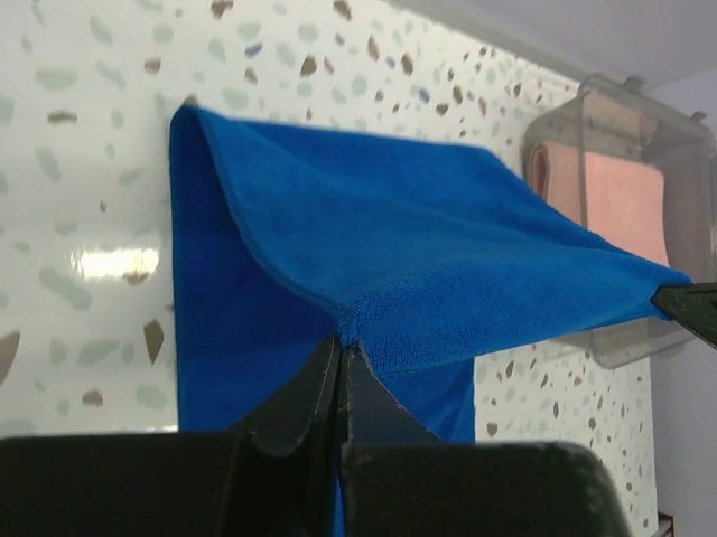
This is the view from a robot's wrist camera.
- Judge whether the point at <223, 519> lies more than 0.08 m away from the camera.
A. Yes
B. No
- B. No
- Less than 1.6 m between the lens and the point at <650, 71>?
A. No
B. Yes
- B. Yes
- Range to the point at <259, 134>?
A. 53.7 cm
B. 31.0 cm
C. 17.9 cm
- B. 31.0 cm
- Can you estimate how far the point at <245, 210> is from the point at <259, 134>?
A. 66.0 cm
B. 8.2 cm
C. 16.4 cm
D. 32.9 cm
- B. 8.2 cm
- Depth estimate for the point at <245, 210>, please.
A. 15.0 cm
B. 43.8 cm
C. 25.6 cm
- C. 25.6 cm
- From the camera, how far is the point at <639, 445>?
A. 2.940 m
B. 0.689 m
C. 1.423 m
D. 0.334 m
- B. 0.689 m
